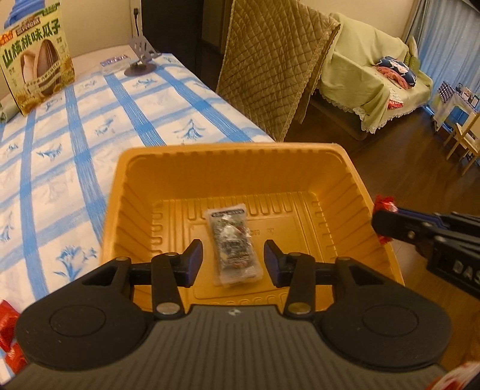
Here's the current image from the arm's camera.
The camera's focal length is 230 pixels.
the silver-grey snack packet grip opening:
4 cm
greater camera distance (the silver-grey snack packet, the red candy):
the silver-grey snack packet
